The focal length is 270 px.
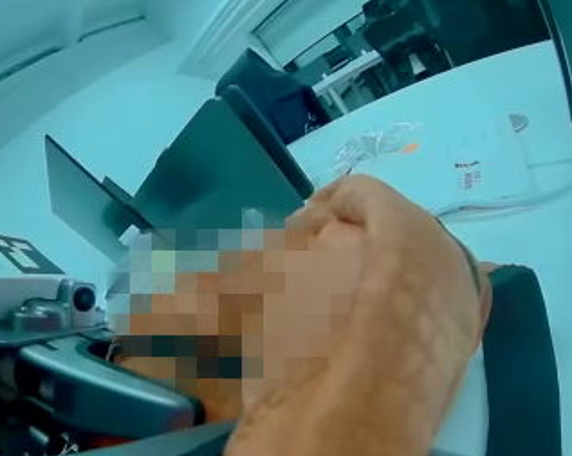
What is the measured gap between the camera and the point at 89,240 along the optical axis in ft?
2.875

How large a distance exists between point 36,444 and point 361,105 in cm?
399.8

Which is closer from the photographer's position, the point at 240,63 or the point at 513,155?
the point at 513,155

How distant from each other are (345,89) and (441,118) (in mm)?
3443

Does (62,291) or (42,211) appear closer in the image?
(62,291)

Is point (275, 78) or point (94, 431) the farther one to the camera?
point (275, 78)

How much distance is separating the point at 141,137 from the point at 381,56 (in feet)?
8.087

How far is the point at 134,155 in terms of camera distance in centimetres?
268.8

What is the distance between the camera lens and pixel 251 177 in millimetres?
482

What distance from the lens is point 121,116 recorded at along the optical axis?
105.74 inches

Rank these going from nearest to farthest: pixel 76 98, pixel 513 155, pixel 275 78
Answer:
pixel 513 155
pixel 275 78
pixel 76 98

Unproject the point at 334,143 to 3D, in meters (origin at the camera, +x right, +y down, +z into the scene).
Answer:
(0.131, -0.230, 0.735)

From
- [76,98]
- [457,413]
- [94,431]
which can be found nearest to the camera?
[94,431]

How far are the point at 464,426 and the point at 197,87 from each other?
3.941 metres

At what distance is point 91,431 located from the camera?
3.78 inches

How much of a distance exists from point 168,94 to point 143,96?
1.015 feet

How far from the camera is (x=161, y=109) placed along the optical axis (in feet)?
9.766

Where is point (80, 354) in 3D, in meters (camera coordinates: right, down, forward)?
(-0.118, 0.068, 0.120)

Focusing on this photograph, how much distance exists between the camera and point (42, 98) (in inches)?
87.05

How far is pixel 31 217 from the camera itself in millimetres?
1977

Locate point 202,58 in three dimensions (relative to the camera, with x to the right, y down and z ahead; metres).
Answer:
(-1.029, -2.228, 3.272)

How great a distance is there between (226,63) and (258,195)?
3825 millimetres

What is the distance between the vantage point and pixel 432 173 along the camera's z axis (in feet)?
1.121
